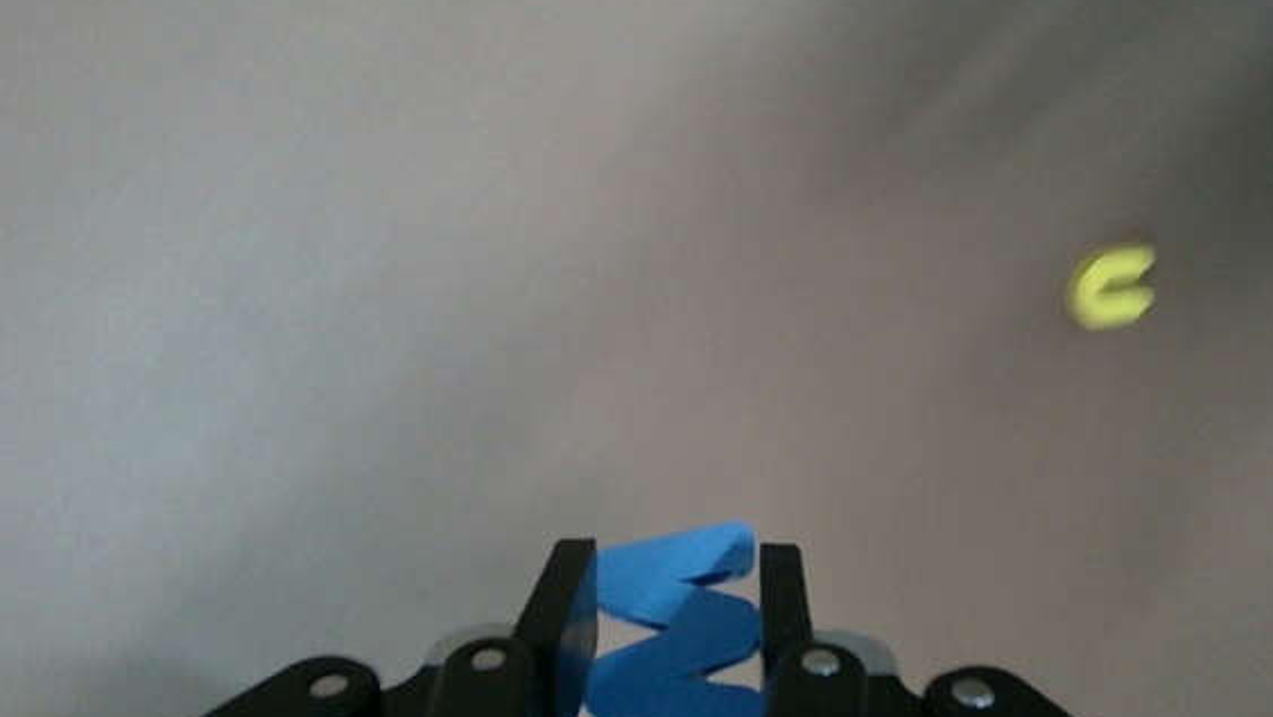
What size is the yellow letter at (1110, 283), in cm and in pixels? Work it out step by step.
Physical size ≈ 2.9 cm
Endpoints: (1110, 247), (1110, 329)
Apparent size = 329 − 247 = 82 px
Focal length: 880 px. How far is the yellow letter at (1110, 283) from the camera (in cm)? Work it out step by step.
Depth = focal length × physical size / apparent size = 880 × 2.9 / 82 = 31.1 cm
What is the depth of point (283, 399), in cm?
28.0
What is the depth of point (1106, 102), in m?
0.284
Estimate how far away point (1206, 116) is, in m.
0.289
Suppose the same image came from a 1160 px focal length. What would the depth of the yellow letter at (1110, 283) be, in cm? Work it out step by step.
Depth = focal length × physical size / apparent size = 1160 × 2.9 / 82 = 41.0 cm
